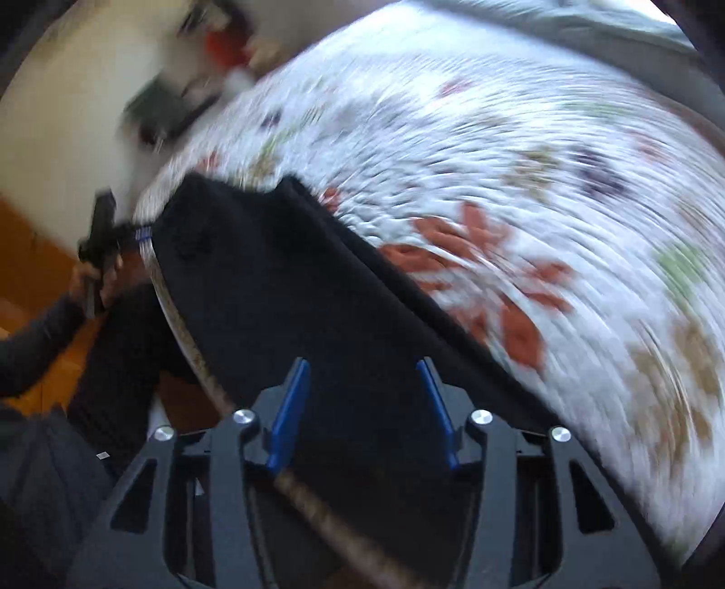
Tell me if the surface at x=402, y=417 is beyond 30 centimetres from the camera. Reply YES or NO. NO
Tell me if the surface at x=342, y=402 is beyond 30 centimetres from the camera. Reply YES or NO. NO
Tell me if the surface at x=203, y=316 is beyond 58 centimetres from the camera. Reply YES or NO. NO
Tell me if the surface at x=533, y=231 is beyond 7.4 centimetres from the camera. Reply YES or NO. YES
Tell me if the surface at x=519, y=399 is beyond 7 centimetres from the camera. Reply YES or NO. YES
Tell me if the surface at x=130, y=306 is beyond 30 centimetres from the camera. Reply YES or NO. YES
